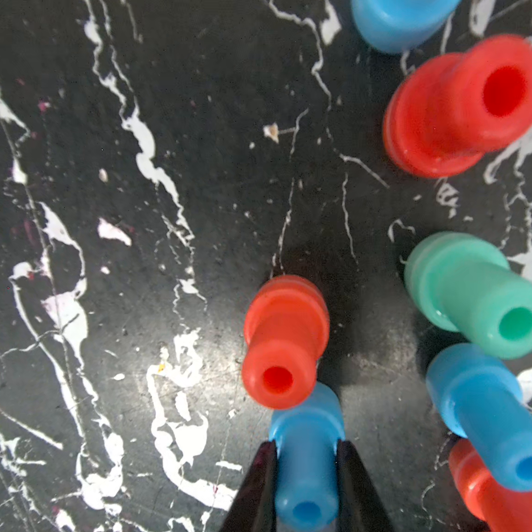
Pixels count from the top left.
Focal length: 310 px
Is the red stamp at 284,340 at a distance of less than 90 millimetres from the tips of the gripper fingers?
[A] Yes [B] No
[A] Yes
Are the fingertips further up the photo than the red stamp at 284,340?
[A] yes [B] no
[B] no
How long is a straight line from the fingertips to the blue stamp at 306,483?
13 millimetres
